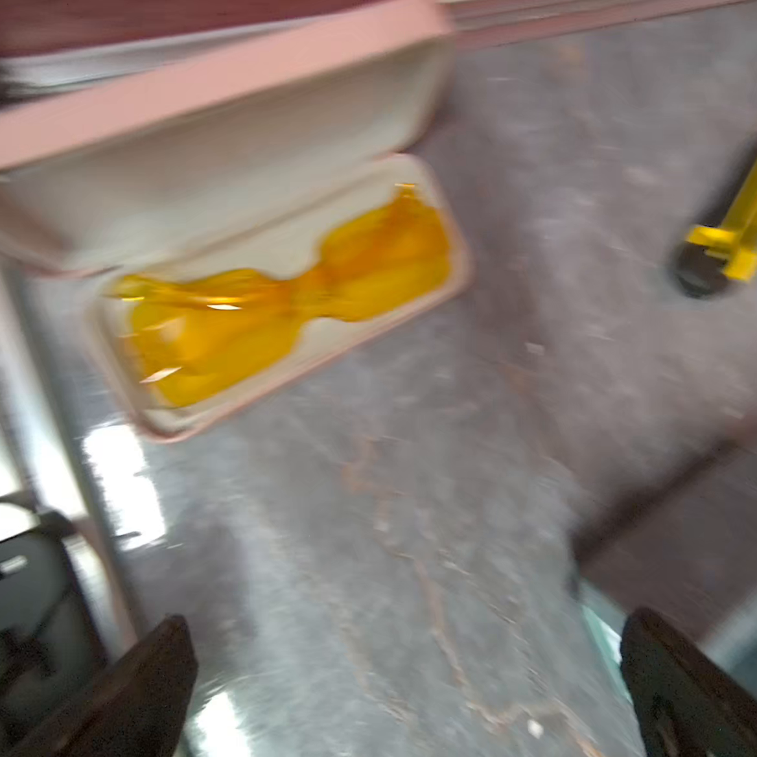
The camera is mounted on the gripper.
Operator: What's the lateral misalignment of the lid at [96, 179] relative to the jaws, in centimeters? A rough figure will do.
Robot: left: 9 cm
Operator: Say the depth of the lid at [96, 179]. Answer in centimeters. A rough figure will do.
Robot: 13 cm
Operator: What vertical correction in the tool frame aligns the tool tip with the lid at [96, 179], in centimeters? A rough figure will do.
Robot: up: 8 cm
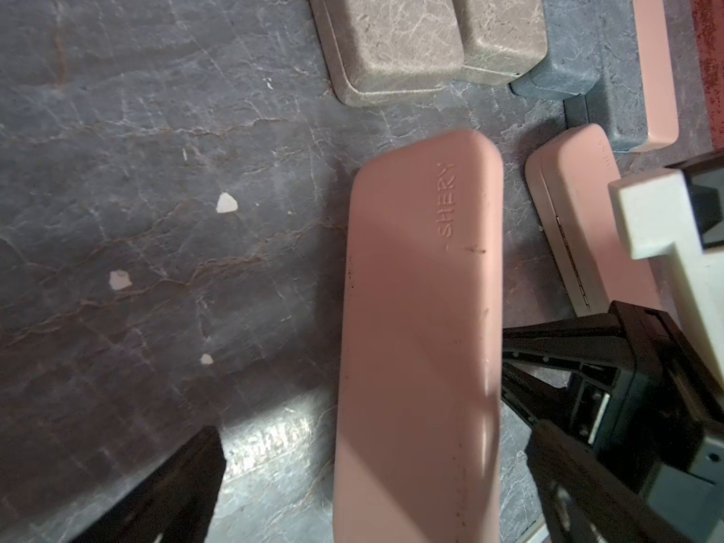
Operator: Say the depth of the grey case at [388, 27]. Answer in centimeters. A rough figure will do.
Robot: 14 cm
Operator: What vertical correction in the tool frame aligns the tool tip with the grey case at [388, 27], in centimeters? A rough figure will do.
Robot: up: 11 cm
